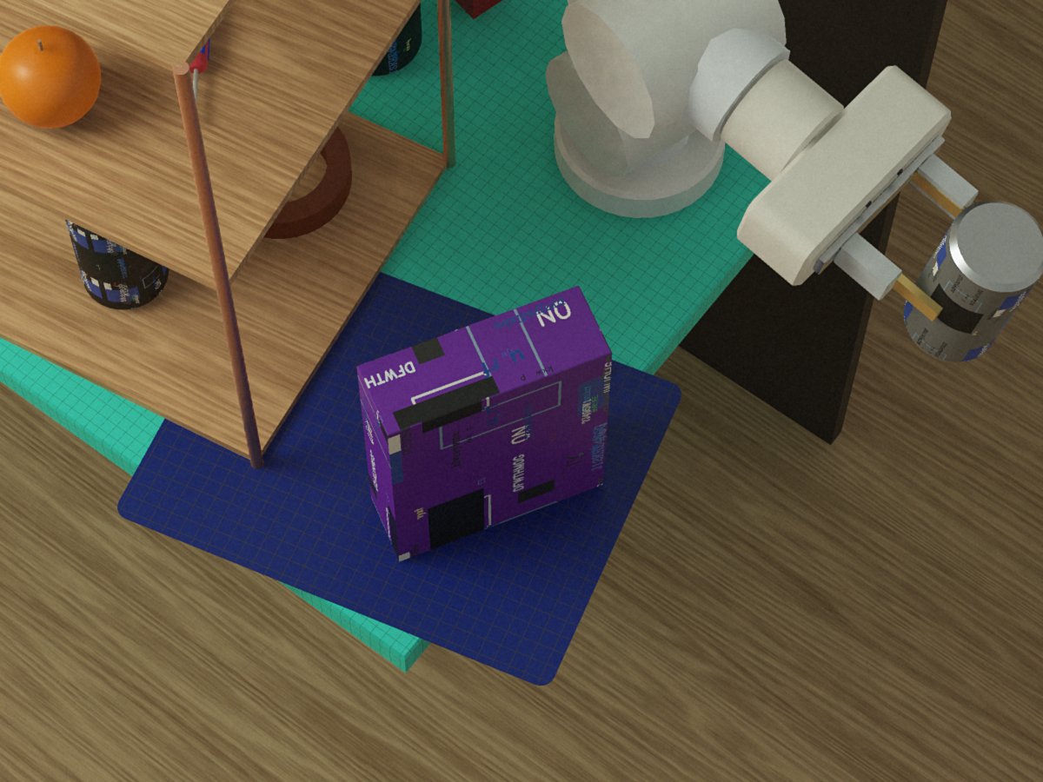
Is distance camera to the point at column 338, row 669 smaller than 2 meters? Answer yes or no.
No
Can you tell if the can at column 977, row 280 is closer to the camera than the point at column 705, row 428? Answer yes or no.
Yes
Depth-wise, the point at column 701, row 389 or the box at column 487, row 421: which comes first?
box at column 487, row 421
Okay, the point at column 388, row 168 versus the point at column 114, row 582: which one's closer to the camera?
point at column 388, row 168
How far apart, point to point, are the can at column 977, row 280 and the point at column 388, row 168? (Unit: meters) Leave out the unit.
0.58
